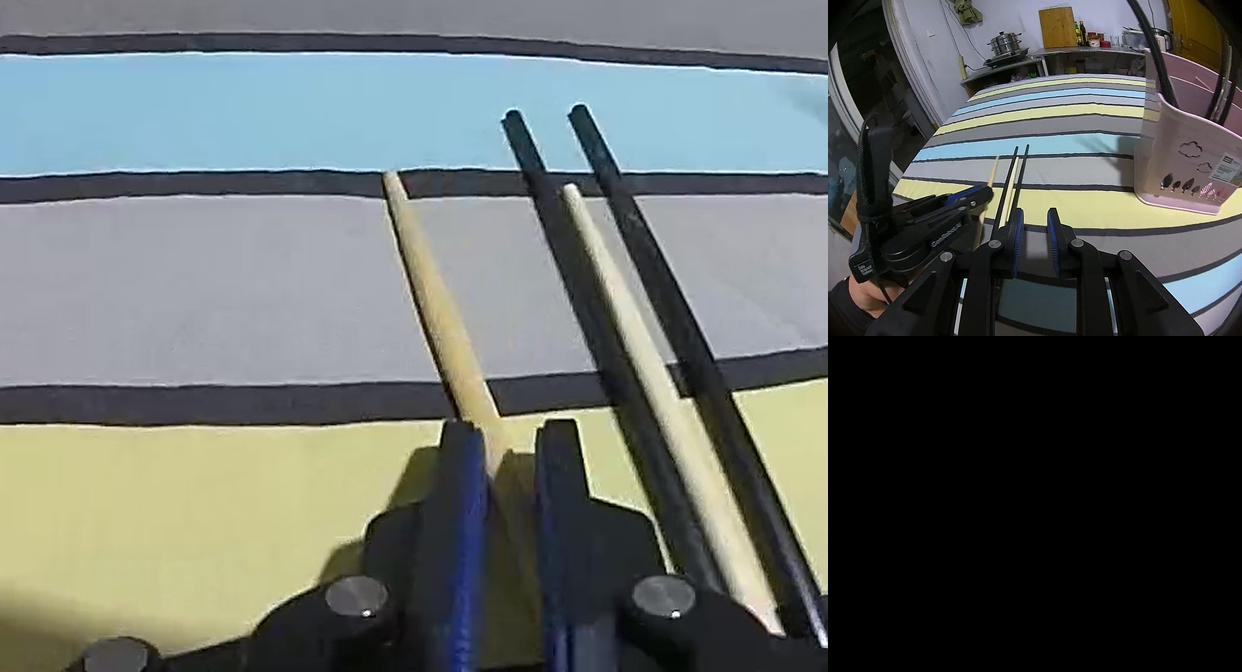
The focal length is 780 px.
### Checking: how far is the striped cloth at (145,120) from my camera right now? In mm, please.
Approximately 170 mm.

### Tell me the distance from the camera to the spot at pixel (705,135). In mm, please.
Approximately 189 mm.

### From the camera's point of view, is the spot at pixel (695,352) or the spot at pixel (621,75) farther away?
The spot at pixel (621,75).

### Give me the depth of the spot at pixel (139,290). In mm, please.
Approximately 145 mm.

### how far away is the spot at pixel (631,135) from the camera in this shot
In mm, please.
Approximately 185 mm.

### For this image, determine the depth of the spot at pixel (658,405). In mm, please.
Approximately 141 mm.

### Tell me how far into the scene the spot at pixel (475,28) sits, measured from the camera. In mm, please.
Approximately 203 mm.

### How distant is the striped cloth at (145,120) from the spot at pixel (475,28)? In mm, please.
Approximately 94 mm.

